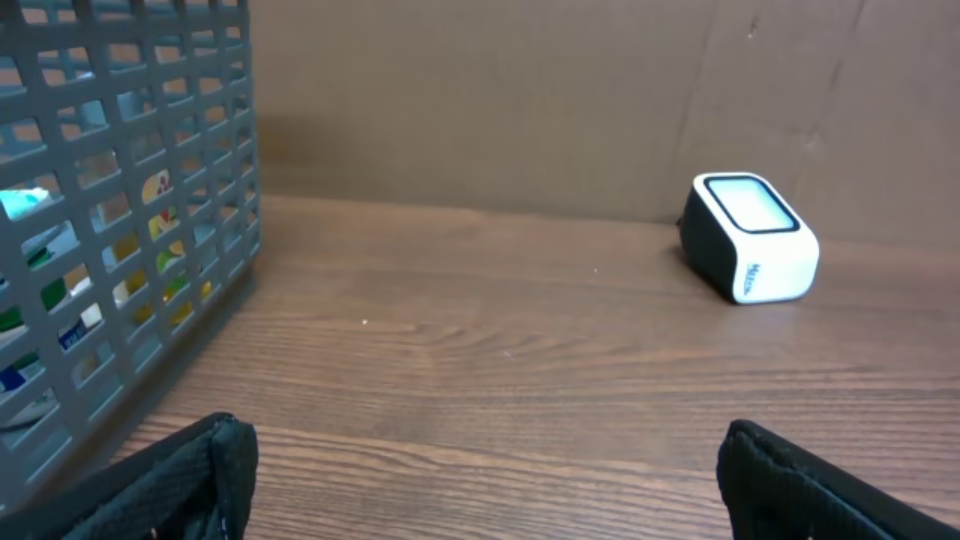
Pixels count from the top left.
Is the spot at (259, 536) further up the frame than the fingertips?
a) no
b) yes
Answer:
a
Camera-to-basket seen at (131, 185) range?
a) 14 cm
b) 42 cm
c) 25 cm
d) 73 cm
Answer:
c
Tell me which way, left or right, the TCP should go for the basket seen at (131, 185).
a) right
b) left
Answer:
b
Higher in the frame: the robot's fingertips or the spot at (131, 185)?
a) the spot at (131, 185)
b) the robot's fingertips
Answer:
a
